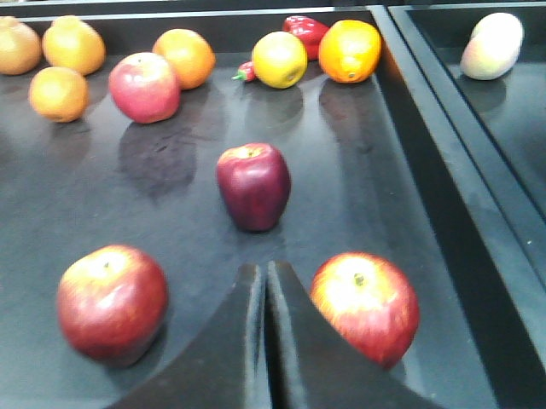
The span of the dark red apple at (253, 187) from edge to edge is 6.9cm.
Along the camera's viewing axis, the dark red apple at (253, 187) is 39.2cm out.
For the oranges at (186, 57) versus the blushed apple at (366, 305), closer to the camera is the blushed apple.
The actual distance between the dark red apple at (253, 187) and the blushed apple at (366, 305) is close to 15.9cm.
